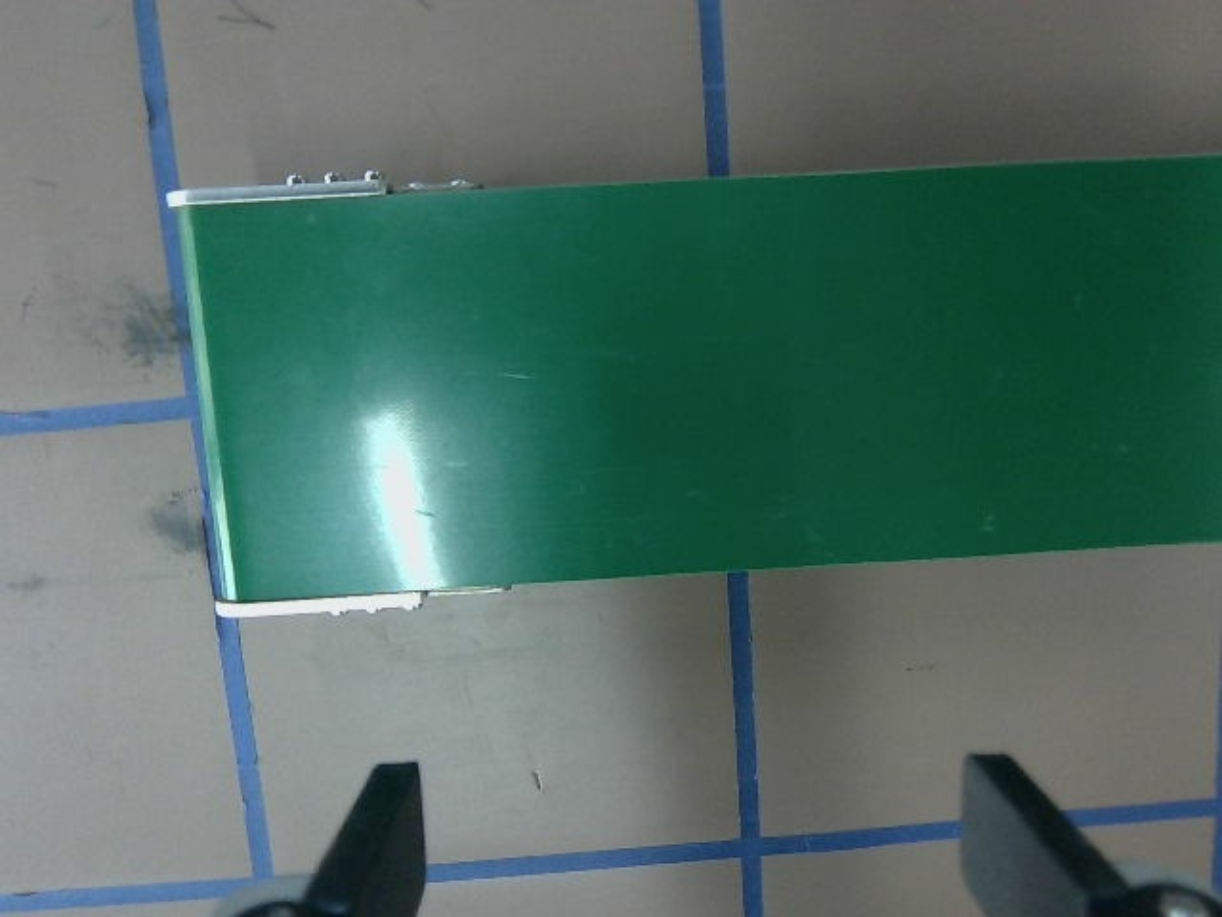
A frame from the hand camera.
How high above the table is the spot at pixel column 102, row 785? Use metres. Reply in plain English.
Its height is 0.000 m.
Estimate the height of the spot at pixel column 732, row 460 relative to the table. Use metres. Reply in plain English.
Its height is 0.071 m.
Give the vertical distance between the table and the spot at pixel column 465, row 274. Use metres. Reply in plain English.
Its height is 0.069 m.
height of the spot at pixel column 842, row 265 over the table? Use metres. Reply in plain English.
Its height is 0.069 m.
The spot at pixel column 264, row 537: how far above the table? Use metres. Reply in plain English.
Its height is 0.072 m.
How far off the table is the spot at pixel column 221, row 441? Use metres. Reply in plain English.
It's 0.071 m up.
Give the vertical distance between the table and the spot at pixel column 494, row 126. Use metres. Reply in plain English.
Its height is 0.000 m.
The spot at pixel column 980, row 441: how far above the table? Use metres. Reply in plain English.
It's 0.070 m up.
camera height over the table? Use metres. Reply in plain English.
The camera is at 0.404 m.
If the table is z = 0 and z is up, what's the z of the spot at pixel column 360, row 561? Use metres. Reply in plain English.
Its height is 0.072 m.
